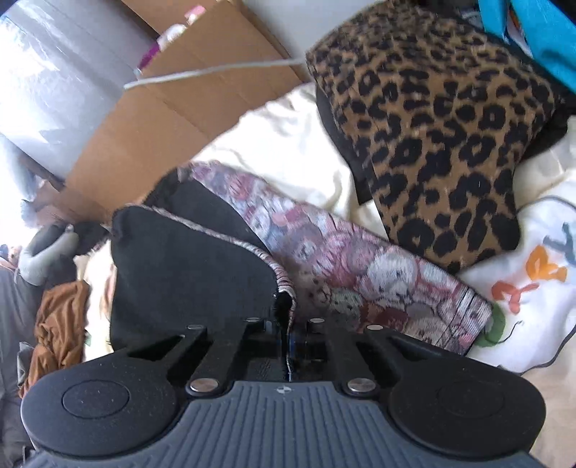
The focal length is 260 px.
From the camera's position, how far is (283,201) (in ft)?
0.832

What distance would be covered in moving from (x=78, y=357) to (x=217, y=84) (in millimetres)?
640

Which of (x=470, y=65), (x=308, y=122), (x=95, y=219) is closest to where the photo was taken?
(x=470, y=65)

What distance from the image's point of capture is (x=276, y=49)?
13.68 inches

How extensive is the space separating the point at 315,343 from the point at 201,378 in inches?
1.65

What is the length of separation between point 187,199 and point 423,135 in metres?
0.333

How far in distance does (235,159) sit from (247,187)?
10.1 centimetres

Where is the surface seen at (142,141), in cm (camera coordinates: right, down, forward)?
(-32.2, -23.2, 51.1)

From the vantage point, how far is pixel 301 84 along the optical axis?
1.313 feet

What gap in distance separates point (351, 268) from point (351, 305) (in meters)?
0.025

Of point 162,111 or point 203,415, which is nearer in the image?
point 203,415

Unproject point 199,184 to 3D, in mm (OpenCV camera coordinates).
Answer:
(-130, -90, 386)

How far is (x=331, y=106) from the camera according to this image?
22.3 centimetres

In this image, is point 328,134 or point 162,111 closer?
point 328,134

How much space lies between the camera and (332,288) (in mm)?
184

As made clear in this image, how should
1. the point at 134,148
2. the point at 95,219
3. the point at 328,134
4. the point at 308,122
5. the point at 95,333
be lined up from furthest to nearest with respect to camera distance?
1. the point at 95,219
2. the point at 134,148
3. the point at 95,333
4. the point at 308,122
5. the point at 328,134

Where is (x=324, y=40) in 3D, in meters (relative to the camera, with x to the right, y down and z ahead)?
(0.053, -0.270, 0.276)

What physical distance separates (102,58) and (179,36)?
317 mm

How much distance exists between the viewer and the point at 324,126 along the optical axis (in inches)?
11.05

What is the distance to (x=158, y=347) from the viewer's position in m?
0.068

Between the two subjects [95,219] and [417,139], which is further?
[95,219]

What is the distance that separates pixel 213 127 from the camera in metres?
0.485

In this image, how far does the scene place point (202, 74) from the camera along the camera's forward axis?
0.376 metres
